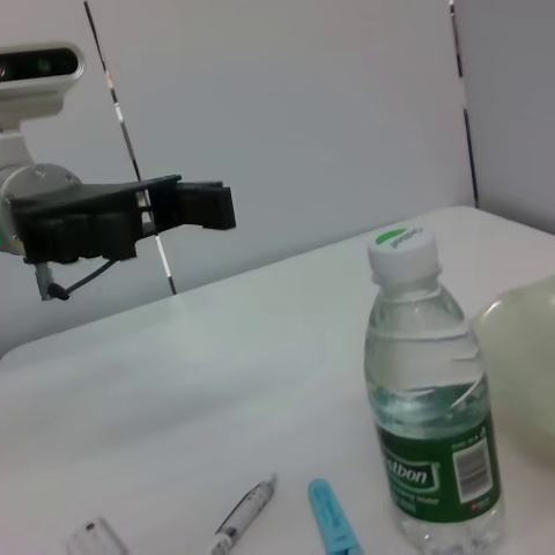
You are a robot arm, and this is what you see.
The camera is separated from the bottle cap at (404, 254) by 32.6 cm.
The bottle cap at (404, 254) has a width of 3.0 cm.
